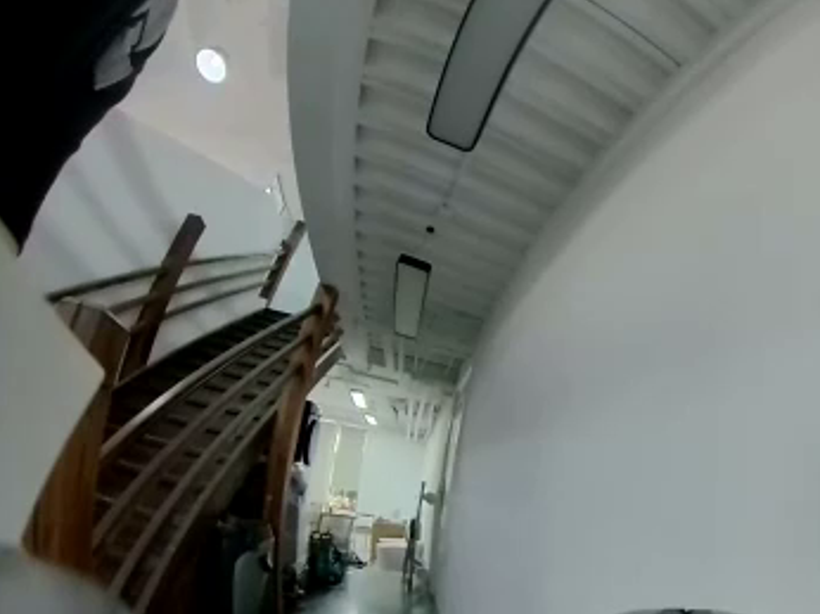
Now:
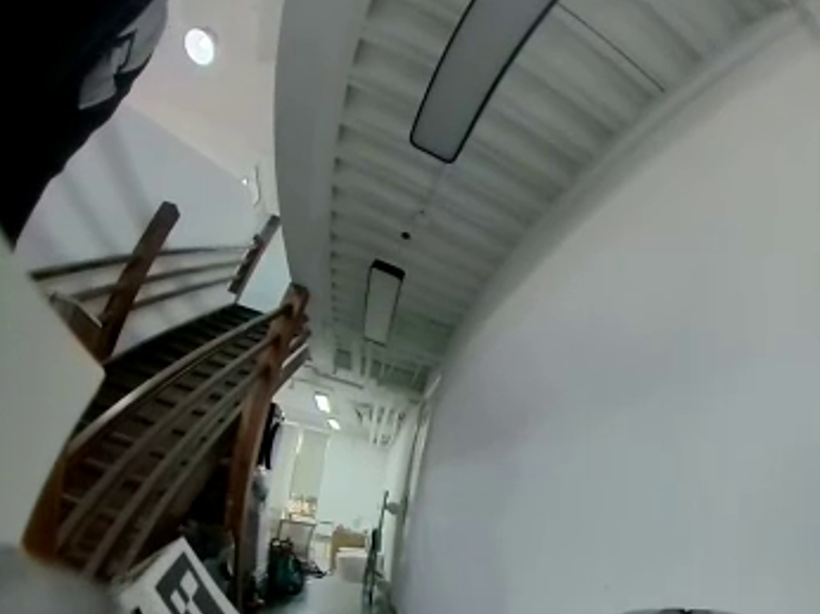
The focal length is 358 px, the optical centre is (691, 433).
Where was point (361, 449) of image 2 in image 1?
[398, 442]
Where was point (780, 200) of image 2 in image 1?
[810, 156]
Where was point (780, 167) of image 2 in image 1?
[808, 123]
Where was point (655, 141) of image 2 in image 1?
[674, 113]
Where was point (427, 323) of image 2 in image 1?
[456, 315]
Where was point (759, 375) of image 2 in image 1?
[797, 337]
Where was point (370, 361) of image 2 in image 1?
[403, 356]
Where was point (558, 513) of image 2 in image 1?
[589, 493]
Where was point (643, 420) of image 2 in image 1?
[675, 393]
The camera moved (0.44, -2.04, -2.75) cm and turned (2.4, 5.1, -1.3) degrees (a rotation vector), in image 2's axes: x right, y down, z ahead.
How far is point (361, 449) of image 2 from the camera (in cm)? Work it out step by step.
In image 1: (398, 442)
Lens distortion: too large to triangulate
Depth by eye: about 430.6 cm
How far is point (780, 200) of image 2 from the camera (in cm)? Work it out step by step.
In image 1: (810, 156)
Lens distortion: too large to triangulate
Depth by eye: about 49.4 cm
